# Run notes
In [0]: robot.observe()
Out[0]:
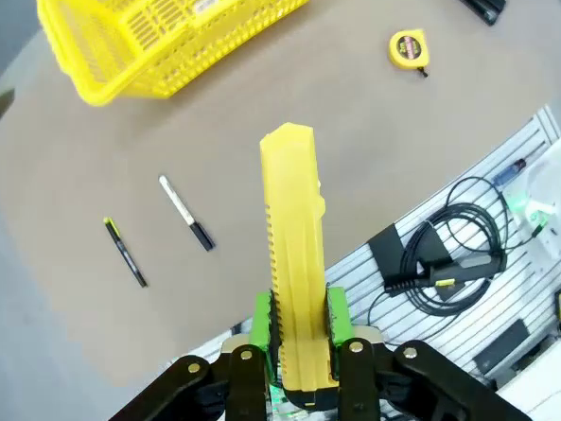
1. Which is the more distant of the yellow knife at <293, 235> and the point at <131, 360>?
the point at <131, 360>
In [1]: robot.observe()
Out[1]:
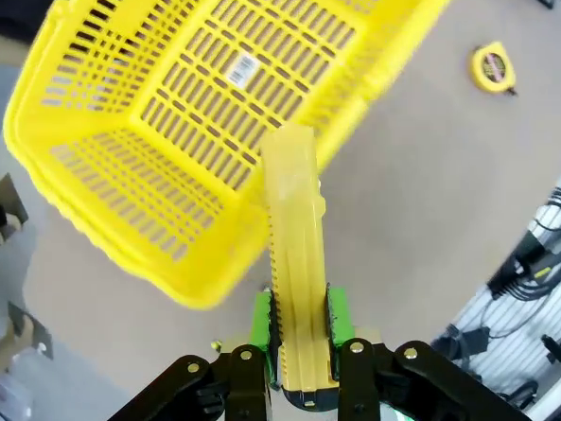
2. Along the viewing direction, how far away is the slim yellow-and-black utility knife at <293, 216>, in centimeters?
13.0 centimeters
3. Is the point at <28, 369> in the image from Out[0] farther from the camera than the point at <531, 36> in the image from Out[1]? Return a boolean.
true
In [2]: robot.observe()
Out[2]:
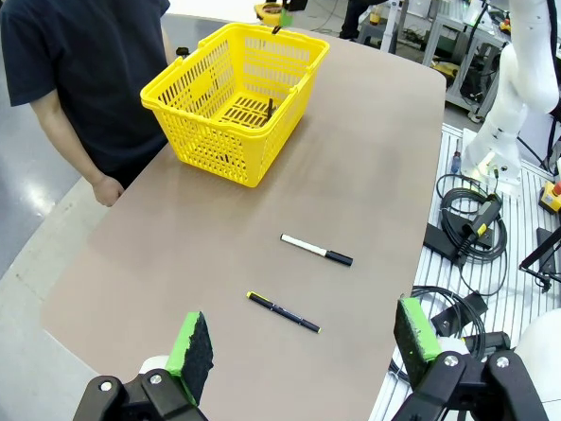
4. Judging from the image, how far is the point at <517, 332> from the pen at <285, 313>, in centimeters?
60.2 centimeters
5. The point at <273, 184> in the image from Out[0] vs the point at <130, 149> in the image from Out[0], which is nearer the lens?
the point at <273, 184> in the image from Out[0]
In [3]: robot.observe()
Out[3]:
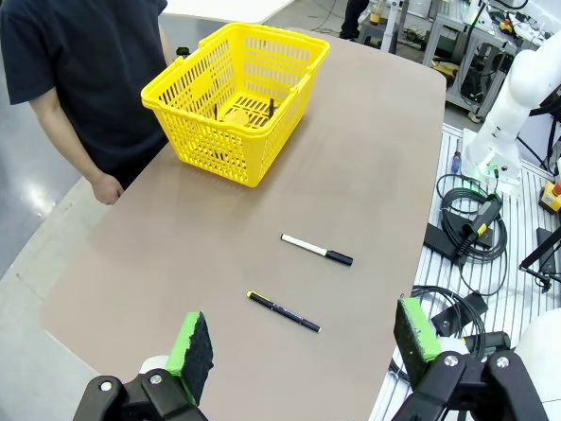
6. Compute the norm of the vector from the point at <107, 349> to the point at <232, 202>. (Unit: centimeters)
36.0 centimeters
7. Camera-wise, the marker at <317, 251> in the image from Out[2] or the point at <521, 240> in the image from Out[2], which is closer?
the marker at <317, 251> in the image from Out[2]
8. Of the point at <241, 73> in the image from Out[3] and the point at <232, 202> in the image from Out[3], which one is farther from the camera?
the point at <241, 73> in the image from Out[3]
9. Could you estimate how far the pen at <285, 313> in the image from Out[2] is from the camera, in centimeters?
53.8 centimeters
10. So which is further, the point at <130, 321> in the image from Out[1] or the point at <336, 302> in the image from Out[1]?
the point at <130, 321> in the image from Out[1]
